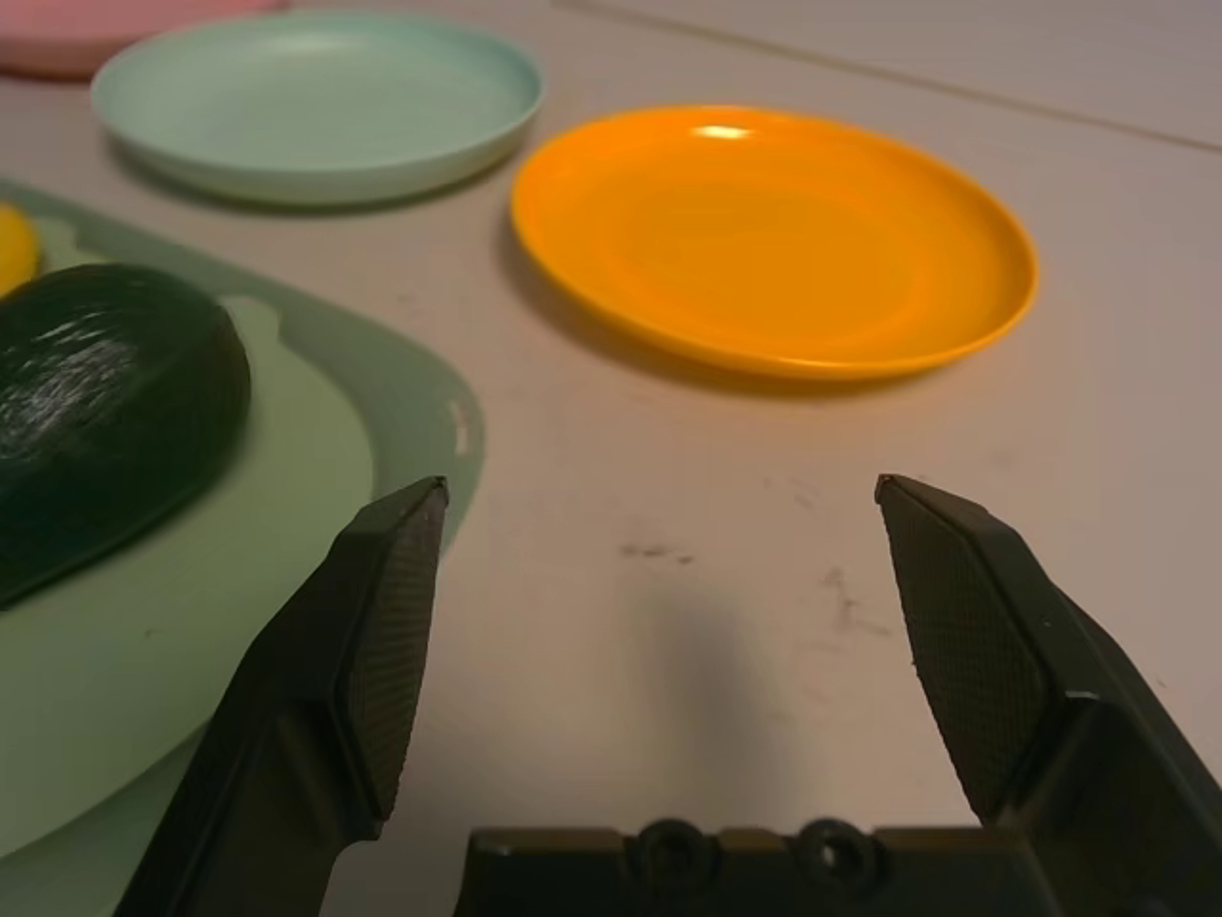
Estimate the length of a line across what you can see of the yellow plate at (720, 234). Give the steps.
Physical size ≈ 19.8 cm
Edge pixels: (514, 205), (1036, 280)
Apparent size = √((1036 − 514)² + (280 − 205)²) = 527 px
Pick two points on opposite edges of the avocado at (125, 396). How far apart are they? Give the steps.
Physical size ≈ 7.2 cm
Edge pixels: (125, 266), (125, 541)
Apparent size = 541 − 266 = 275 px
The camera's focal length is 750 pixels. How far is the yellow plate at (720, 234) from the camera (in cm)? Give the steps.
Distance from the camera = focal length × physical size / apparent size = 750 × 19.8 / 527 = 28.2 cm
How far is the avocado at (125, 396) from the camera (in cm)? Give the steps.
Distance from the camera = focal length × physical size / apparent size = 750 × 7.2 / 275 = 19.6 cm
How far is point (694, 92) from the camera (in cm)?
43.3
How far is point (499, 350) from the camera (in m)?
0.269
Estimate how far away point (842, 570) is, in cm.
21.6
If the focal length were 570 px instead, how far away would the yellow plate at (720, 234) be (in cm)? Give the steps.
Distance from the camera = focal length × physical size / apparent size = 570 × 19.8 / 527 = 21.4 cm
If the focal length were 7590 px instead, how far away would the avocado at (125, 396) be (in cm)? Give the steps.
Distance from the camera = focal length × physical size / apparent size = 7590 × 7.2 / 275 = 198.7 cm
